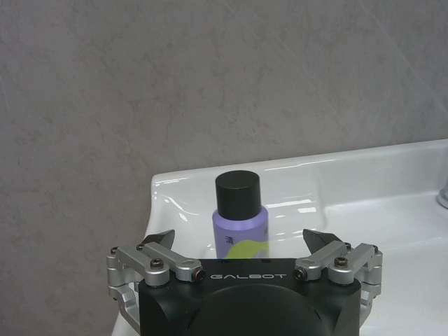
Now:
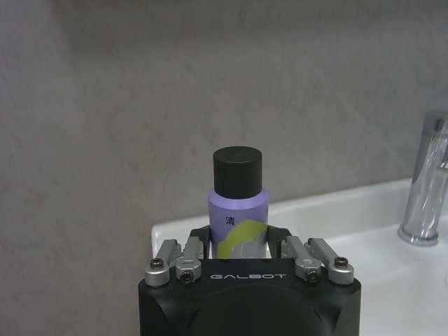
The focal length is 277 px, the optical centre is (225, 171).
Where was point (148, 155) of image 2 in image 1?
[148, 92]
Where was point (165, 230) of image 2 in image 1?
[167, 182]
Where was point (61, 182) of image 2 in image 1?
[55, 120]
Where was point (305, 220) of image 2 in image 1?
[326, 178]
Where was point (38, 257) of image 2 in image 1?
[35, 201]
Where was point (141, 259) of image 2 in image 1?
[140, 211]
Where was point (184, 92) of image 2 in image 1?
[191, 17]
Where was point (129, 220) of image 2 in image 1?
[129, 167]
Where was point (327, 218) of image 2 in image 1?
[353, 178]
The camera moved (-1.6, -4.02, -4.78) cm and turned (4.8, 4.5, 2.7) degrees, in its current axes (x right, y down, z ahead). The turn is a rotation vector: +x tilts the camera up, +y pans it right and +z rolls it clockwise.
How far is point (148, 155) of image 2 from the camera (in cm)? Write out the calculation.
Same point in image 1: (148, 92)
Lens distortion: small
Without the rotation = (148, 92) rotated by (-4.8, -4.5, -2.7) degrees = (123, 119)
Disparity in y = 119 - 155 = -36 px
Pixels from centre = 119 - 171 = -52 px
Depth = (focal length · move down - pixels from centre · move ahead) / disparity = (277 · (-4.02) - (-52) · (-4.78)) / (-36) = (-1113.54 - 248.56) / (-36) = -1362.1 / (-36) = 37.8 cm
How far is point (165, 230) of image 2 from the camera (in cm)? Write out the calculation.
Same point in image 1: (167, 182)
Lens distortion: small
Without the rotation = (167, 182) rotated by (-4.8, -4.5, -2.7) degrees = (144, 209)
Disparity in x = 144 - 165 = -21 px
Pixels from centre = 144 - 225 = -81 px
Depth = (focal length · move right - pixels from centre · move ahead) / disparity = (277 · (-1.6) - (-81) · (-4.78)) / (-21) = (-443.2 - 387.18) / (-21) = -830.38 / (-21) = 39.5 cm
